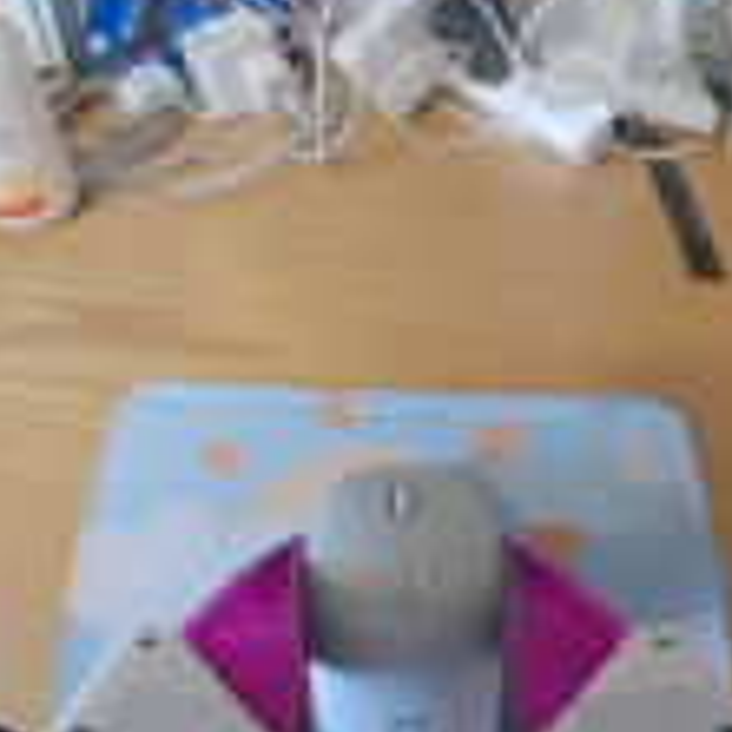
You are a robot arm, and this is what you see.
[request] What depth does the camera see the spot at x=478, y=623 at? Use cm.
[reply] ~12.4 centimeters.
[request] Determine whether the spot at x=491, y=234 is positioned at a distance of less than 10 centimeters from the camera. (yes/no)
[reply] No.
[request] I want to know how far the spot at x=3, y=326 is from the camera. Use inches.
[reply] ~11.1 inches.
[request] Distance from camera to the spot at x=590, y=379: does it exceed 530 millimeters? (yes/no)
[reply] No.
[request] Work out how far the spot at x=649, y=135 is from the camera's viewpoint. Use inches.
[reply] ~14.4 inches.
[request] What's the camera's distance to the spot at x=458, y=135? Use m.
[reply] ~0.367 meters.
